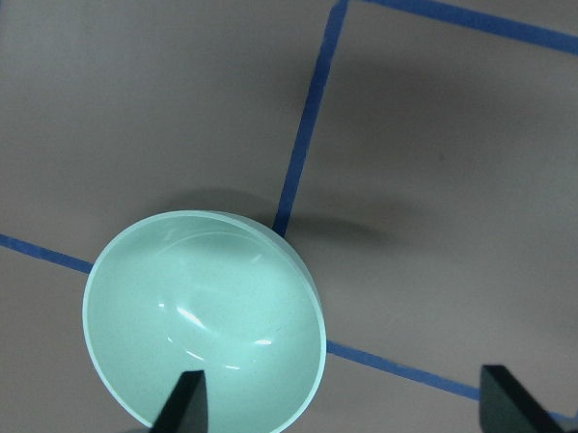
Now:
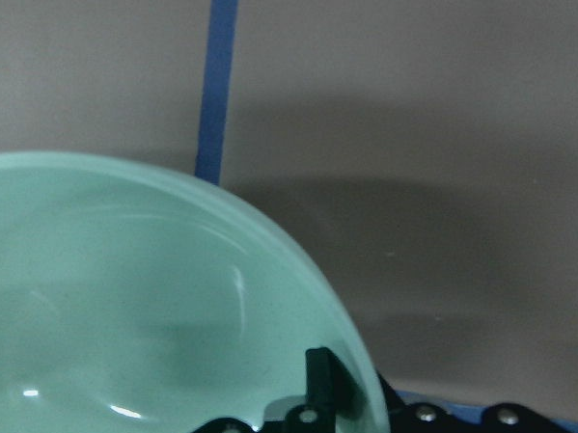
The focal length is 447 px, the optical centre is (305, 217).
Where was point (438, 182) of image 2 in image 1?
[401, 248]
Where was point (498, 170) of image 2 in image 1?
[433, 247]
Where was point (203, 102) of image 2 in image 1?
[282, 187]
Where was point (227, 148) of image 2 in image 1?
[291, 213]
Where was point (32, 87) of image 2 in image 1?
[190, 164]
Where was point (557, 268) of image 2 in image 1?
[458, 302]
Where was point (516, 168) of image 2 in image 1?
[443, 247]
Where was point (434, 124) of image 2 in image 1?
[403, 218]
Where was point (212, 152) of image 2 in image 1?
[283, 214]
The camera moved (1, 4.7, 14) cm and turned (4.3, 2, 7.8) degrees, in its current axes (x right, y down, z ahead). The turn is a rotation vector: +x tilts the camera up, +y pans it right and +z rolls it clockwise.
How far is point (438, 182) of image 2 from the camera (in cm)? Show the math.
In image 1: (401, 248)
Lens distortion: small
With the camera's turn undone = (401, 248) rotated by (-4.3, -2, -7.8) degrees = (391, 269)
Shift in y = 269 - 182 = 87 px
Pixels from centre = 269 - 217 = 52 px
Depth = (focal length * move down - pixels from centre * move ahead) / shift = (447 * 4.7 - 52 * 14) / 87 = (2100.9 - 728) / 87 = 1372.9 / 87 = 15.8 cm
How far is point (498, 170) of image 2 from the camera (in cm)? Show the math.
In image 1: (433, 247)
Lens distortion: small
With the camera's turn undone = (433, 247) rotated by (-4.3, -2, -7.8) degrees = (422, 264)
Shift in y = 264 - 170 = 94 px
Pixels from centre = 264 - 217 = 47 px
Depth = (focal length * move down - pixels from centre * move ahead) / shift = (447 * 4.7 - 47 * 14) / 94 = (2100.9 - 658) / 94 = 1442.9 / 94 = 15.4 cm
